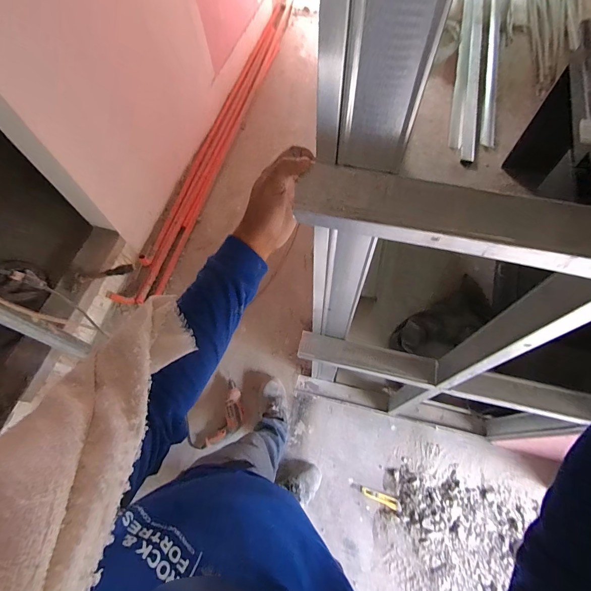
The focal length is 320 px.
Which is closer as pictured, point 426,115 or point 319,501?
point 319,501

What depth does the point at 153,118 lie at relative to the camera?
1.821m

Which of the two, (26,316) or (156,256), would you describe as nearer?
(26,316)

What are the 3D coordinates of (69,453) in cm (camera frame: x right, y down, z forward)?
(-16.0, 11.2, 22.4)

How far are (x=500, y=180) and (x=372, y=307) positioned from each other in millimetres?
1090

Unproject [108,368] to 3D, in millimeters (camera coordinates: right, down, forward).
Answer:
(-191, 75, 323)

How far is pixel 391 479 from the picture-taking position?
4.207 ft

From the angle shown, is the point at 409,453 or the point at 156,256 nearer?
the point at 409,453

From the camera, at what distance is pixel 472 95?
2165 millimetres

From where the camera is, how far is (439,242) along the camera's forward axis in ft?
1.171

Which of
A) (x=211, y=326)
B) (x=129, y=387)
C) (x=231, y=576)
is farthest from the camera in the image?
(x=211, y=326)

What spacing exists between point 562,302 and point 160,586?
1.753 feet

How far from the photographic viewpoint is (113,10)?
1548 mm

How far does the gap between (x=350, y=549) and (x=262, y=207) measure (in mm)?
1371

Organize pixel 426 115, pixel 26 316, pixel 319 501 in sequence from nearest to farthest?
pixel 26 316, pixel 319 501, pixel 426 115

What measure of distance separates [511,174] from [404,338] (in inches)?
46.72

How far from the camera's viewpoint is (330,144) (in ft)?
1.205

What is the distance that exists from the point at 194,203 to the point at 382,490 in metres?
1.751

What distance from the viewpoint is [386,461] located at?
1.310 metres

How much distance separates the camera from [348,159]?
1.244ft

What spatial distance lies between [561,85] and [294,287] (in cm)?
154.7

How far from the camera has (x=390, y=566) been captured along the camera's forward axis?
46.03 inches

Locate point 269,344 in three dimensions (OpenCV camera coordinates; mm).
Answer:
(-125, 237, 1529)
